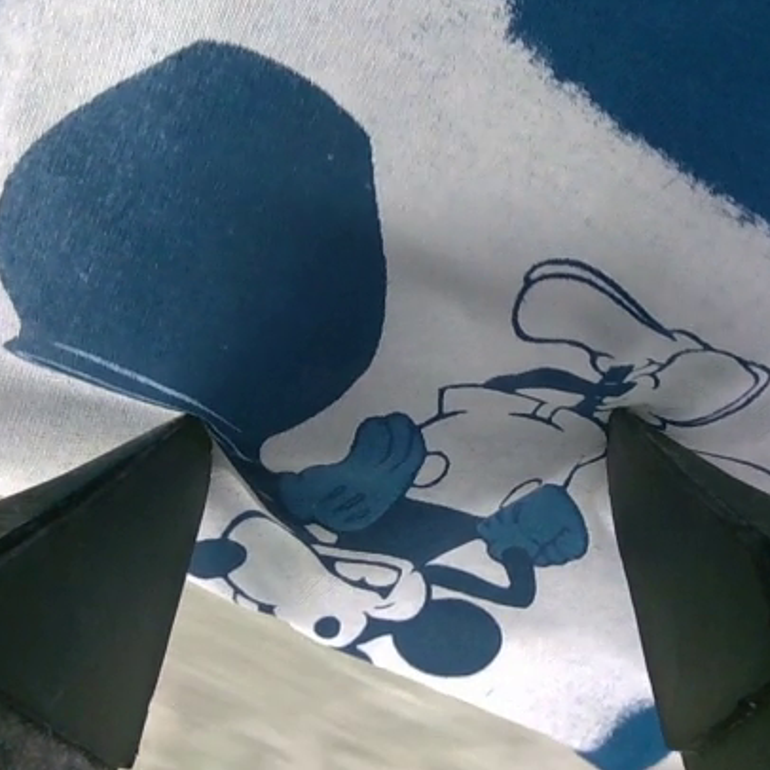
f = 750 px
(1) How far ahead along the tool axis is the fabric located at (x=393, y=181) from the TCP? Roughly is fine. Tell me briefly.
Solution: Roughly 6 mm ahead of the tips.
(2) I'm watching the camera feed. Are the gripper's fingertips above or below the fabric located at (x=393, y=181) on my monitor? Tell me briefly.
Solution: The gripper's fingertips appear below the fabric located at (x=393, y=181) in the image.
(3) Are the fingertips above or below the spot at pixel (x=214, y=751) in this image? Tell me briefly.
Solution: The fingertips appear above the spot at pixel (x=214, y=751) in the image.
